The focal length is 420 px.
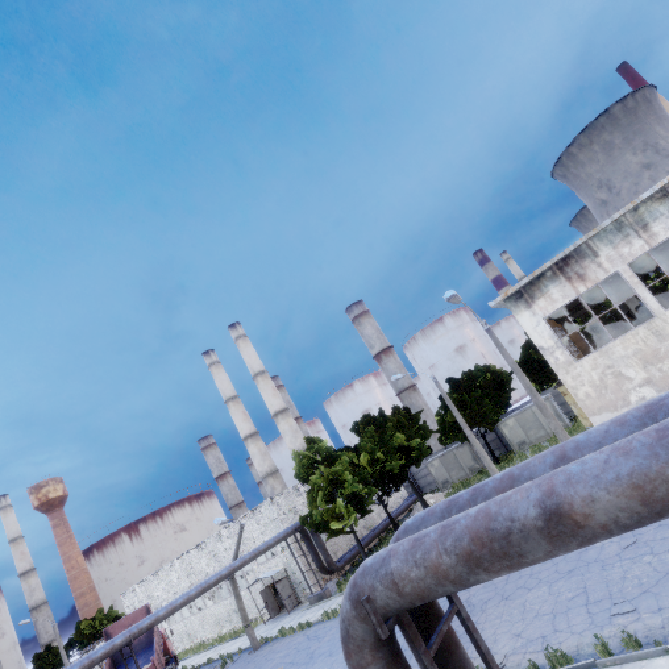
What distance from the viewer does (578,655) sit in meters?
9.23

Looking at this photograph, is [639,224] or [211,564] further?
[211,564]

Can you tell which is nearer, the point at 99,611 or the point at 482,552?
the point at 482,552

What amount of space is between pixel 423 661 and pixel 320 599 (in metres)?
28.3

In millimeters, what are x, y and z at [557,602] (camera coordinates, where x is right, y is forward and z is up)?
(6640, 11793, -8016)

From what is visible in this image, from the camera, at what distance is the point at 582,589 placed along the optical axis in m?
11.7

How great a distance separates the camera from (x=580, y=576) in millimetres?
12483

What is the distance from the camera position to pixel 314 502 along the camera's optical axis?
2804 centimetres

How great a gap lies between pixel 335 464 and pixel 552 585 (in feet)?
58.7

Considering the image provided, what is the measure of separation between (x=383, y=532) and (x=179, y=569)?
1942 centimetres

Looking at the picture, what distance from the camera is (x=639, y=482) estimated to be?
2.73 meters

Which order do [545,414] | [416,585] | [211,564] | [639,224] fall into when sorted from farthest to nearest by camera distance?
[211,564], [639,224], [545,414], [416,585]

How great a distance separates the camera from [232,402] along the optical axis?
6162 centimetres

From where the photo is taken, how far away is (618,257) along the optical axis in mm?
18886

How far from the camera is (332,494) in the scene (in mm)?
29488

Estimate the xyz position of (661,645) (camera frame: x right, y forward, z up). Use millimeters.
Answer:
(6731, 8024, -6434)

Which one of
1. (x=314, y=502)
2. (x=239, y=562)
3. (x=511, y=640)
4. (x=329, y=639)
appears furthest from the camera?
(x=314, y=502)

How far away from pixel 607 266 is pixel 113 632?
37.6m

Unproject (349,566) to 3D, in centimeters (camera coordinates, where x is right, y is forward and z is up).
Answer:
(126, 3347, -1933)

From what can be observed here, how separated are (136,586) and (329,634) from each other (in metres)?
31.6

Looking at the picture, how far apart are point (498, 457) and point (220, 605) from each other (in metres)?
29.4

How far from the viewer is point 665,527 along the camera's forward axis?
12.4 metres

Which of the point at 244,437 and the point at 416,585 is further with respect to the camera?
the point at 244,437
